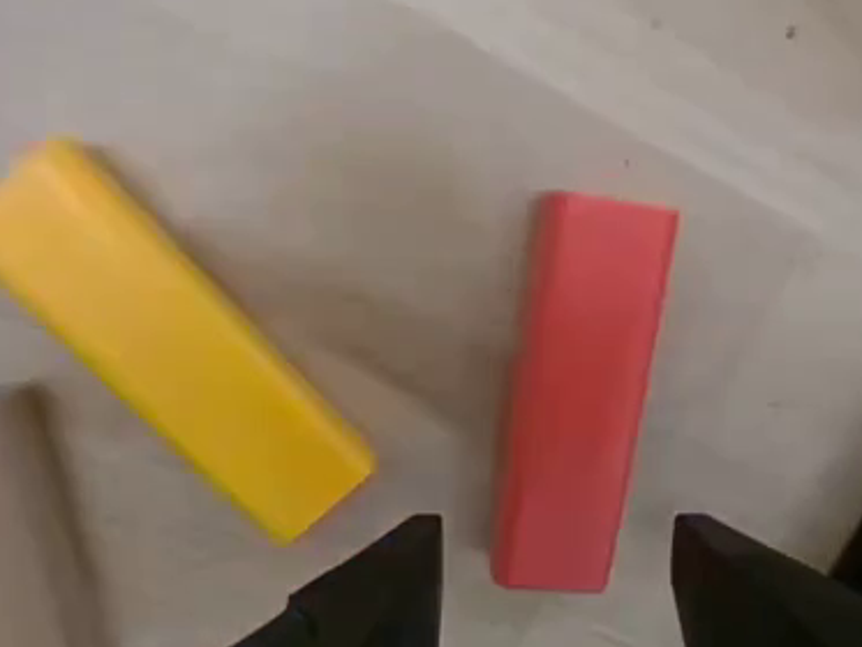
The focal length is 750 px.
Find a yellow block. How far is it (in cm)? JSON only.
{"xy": [165, 336], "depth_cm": 12.6}
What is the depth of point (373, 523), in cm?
15.3
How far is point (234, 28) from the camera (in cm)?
12.6
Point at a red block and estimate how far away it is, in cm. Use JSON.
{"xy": [585, 389], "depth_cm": 13.9}
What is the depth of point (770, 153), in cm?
14.5
